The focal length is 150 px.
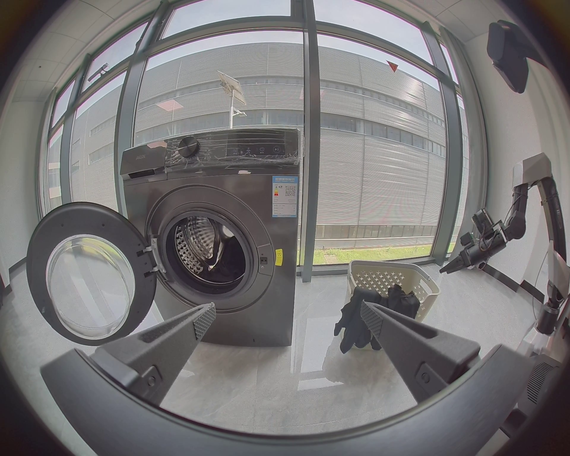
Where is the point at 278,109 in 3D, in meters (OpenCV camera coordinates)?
(-0.042, -0.764, 0.847)

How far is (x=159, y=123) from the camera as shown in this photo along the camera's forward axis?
2.679ft

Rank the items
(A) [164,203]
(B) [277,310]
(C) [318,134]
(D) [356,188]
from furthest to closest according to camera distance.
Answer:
1. (D) [356,188]
2. (C) [318,134]
3. (B) [277,310]
4. (A) [164,203]

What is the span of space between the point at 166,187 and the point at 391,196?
1.373 metres

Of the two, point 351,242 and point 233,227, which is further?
point 351,242

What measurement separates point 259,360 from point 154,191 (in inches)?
29.23

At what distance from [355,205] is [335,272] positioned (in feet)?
1.762

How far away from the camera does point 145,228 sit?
0.405 metres

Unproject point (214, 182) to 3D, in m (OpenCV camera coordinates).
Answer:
(-0.186, -0.119, 0.377)

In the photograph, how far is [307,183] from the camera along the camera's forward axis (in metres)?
0.902

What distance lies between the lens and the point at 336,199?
1.038m

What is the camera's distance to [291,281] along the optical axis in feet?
1.564

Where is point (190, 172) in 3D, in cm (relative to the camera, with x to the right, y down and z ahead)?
(-25.5, -15.0, 36.3)

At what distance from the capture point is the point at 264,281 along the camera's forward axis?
47.7 centimetres

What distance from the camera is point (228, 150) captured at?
0.352 m

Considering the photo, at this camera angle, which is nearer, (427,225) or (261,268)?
(261,268)

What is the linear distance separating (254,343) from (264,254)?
1.450 feet

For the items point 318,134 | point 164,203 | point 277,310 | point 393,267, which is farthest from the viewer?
point 318,134

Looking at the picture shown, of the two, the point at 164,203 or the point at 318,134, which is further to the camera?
the point at 318,134

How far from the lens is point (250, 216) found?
16.33 inches

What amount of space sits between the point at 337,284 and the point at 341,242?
0.320m

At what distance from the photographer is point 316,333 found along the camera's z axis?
2.185 feet

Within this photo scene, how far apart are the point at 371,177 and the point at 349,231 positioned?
1.416ft
